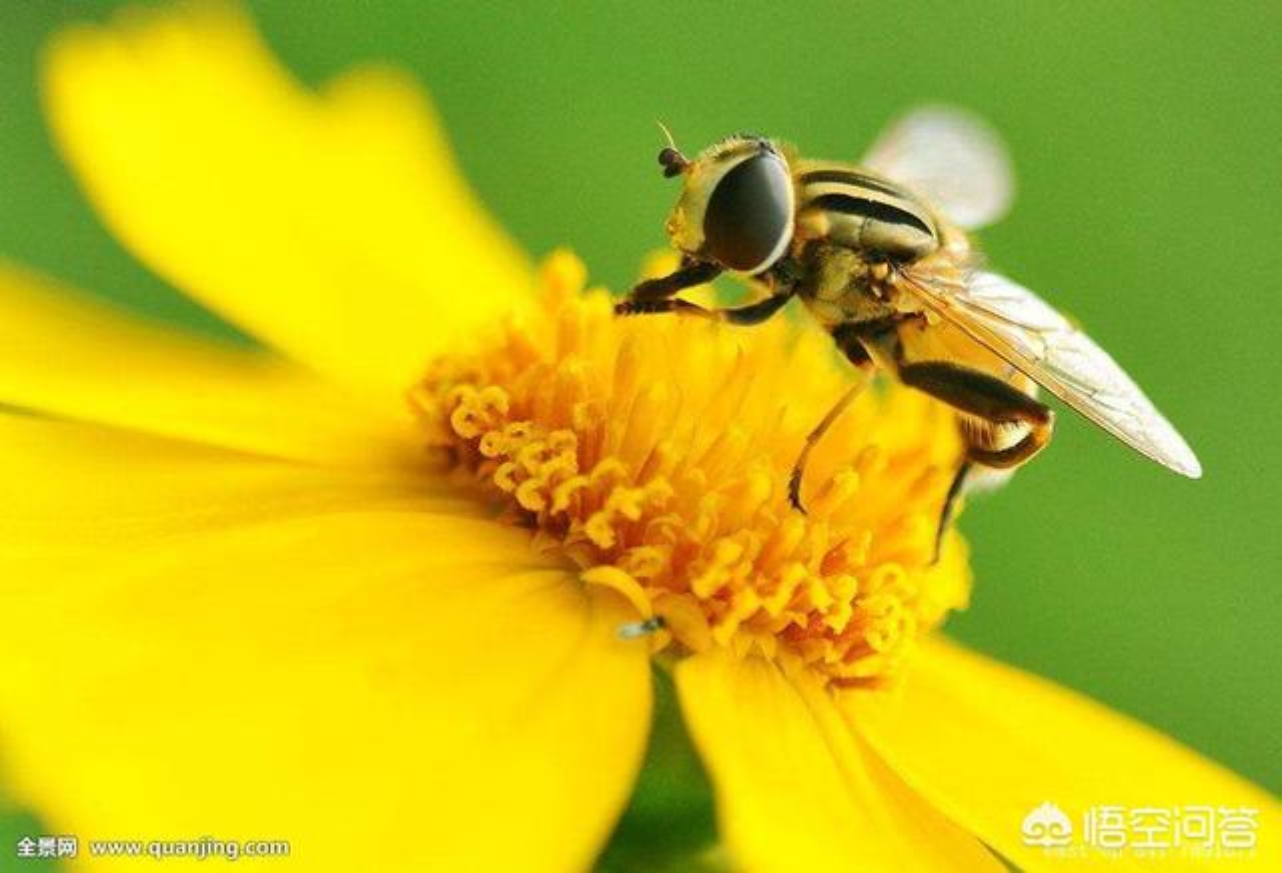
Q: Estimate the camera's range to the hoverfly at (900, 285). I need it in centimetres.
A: 5.7 cm
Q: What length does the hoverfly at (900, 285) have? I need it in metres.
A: 0.013 m
